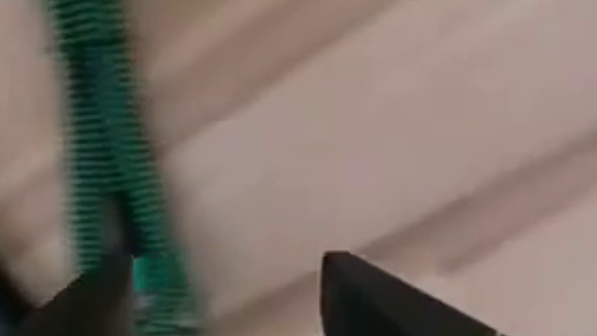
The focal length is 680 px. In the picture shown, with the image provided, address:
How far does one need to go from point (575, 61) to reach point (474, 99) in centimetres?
2.3

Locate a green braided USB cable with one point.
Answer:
[94, 80]

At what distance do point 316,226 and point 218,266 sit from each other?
0.029m

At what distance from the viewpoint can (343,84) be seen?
169 millimetres

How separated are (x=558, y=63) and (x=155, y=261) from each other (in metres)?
0.109

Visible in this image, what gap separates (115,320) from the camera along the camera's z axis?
81 mm

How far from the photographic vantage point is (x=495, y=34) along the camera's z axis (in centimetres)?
16.7

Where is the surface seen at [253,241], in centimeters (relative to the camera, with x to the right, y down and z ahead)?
(-1.3, 2.0, 18.2)

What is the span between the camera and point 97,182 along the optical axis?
0.167m

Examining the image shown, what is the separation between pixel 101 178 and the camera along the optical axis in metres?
0.166

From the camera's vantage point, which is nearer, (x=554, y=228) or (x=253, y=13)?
(x=253, y=13)

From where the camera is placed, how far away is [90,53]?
0.156 metres

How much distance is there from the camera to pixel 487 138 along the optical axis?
176mm

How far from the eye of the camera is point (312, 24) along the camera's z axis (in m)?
0.164

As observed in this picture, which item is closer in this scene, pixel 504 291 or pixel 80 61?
pixel 80 61

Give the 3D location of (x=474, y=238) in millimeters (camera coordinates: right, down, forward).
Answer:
(44, 18, 185)

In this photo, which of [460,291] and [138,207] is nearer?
[138,207]
